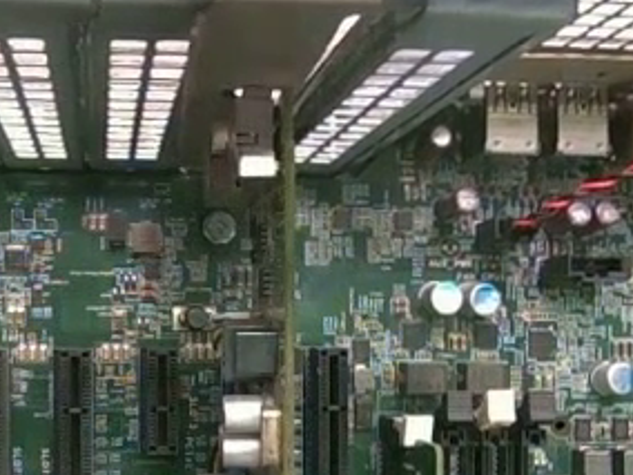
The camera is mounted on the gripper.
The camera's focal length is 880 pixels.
Pixel x=337, y=94 has a depth from the camera of sixteen centimetres.
The vector from pixel x=357, y=344 to pixel x=558, y=279 has a length of six centimetres.
Pixel x=72, y=284 sits twenty-one centimetres from the camera.
